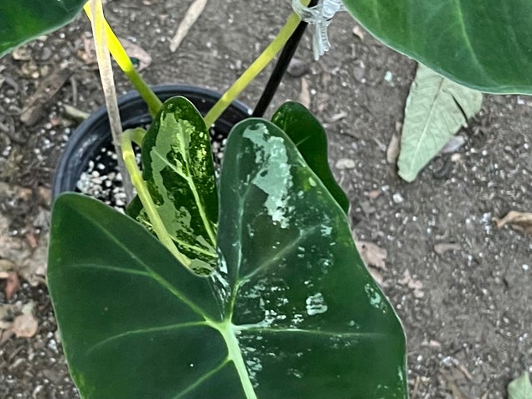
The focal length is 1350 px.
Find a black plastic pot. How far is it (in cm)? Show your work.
Location: (131, 116)
Edges: (57, 165), (224, 93)
Apparent size = sqrt((224 - 57)**2 + (165 - 93)**2) = 182 px
Actual size ~ 12.3 cm
Distance from the camera = focal length * actual size / apparent size = 1350 * 12.3 / 182 = 91.2 cm
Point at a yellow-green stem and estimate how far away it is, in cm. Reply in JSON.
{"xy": [105, 69], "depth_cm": 72.4}
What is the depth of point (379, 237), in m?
1.037
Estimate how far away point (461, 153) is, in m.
1.071
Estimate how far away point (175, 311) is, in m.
0.608
